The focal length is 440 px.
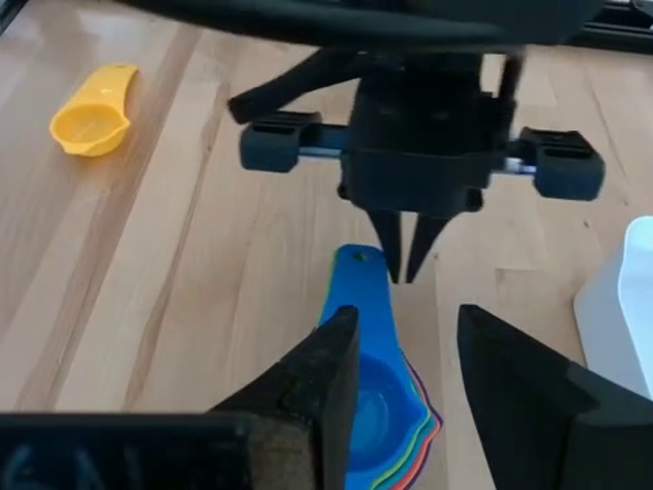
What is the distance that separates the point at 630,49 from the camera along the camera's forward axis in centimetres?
47.7

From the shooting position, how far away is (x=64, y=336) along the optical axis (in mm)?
292

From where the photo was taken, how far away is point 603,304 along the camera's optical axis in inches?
10.53

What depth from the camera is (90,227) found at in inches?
13.24

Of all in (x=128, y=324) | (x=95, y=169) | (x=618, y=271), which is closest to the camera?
(x=618, y=271)

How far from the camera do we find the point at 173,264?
321 millimetres

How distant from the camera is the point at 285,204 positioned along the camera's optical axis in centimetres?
35.2

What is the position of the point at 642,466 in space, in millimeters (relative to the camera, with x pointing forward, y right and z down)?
(42, 32, 23)

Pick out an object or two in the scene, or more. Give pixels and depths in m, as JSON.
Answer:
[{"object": "yellow cup", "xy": [94, 120], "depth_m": 0.370}]

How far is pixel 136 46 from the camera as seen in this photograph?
450mm

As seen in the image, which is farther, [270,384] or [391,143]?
[391,143]

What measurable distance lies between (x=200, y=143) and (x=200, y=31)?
0.531 ft

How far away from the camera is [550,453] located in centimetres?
6.0

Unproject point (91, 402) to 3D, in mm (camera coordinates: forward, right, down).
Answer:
(271, -138, 93)

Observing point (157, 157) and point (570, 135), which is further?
point (157, 157)

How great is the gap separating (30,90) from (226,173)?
202 mm

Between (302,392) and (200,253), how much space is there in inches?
10.93

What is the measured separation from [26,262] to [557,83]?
502mm
